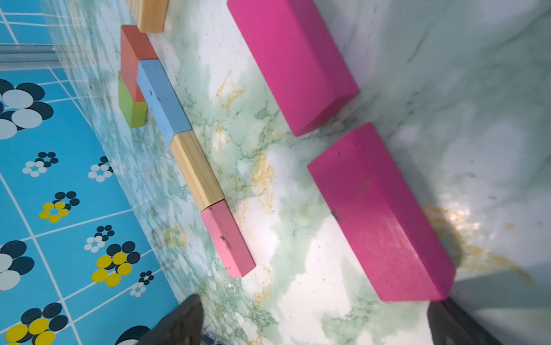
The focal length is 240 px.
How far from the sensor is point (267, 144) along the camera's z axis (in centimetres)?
13.9

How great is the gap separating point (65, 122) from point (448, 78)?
2.759 feet

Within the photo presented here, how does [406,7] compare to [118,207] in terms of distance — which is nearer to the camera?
[406,7]

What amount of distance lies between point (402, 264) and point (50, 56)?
92.4cm

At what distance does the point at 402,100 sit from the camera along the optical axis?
7.5 cm

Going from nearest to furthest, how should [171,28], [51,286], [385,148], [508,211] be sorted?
[508,211] < [385,148] < [171,28] < [51,286]

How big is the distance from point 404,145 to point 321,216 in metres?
0.057

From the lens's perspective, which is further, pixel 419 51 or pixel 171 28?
pixel 171 28

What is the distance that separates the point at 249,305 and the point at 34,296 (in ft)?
1.958

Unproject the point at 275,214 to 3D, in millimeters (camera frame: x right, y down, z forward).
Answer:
(1, 25, 156)

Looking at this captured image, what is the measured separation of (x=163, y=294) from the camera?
2.152 ft

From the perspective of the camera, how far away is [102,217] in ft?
2.150

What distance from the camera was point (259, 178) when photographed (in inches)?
6.18

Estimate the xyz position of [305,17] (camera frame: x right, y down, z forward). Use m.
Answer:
(0.011, -0.050, 0.081)

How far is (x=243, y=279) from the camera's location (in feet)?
0.751

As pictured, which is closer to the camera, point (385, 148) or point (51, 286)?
point (385, 148)

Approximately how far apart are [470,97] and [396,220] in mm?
41

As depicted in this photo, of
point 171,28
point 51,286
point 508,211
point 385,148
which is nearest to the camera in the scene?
point 508,211

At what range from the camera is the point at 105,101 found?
42.5 cm

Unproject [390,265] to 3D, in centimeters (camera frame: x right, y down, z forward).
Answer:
(4.2, 3.2, 8.2)

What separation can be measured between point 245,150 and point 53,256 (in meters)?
0.673

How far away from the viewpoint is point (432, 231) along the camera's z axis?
0.254 ft

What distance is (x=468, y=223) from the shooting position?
70mm
